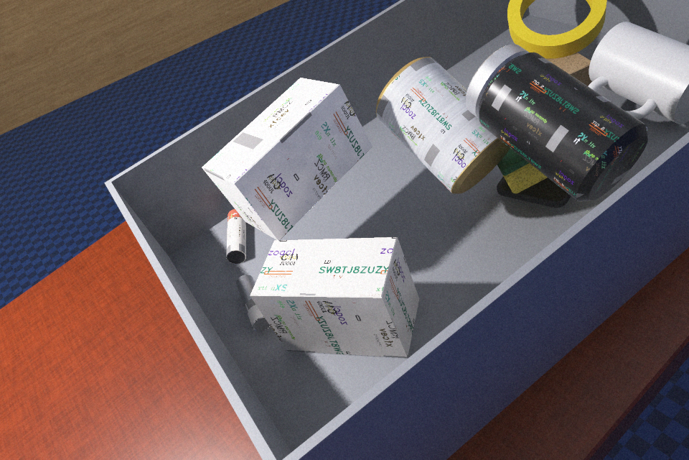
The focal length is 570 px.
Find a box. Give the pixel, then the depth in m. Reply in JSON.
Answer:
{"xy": [339, 296], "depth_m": 0.425}

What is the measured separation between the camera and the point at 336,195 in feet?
2.116

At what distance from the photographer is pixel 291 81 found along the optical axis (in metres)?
0.643

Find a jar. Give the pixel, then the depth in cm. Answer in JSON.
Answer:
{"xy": [555, 122], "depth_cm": 39.7}

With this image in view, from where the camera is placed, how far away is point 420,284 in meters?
0.516

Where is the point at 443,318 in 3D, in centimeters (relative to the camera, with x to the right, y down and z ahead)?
(8.4, 7.6, 48.2)

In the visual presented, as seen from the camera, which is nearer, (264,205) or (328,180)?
(264,205)

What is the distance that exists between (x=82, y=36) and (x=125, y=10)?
0.827ft

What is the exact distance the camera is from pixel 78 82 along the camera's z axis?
2950 millimetres

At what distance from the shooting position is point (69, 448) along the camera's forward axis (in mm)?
513

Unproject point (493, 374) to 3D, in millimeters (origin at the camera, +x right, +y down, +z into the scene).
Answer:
(100, 97, 380)

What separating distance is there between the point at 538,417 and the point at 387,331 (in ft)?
0.409

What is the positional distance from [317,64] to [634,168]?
0.352 m

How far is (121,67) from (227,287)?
2759mm

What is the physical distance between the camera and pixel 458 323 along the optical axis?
0.334 meters

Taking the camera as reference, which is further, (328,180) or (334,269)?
(328,180)

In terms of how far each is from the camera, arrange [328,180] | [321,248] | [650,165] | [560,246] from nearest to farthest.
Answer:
[560,246]
[650,165]
[321,248]
[328,180]

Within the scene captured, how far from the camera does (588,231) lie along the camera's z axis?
0.360m

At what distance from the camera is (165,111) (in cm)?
255.3
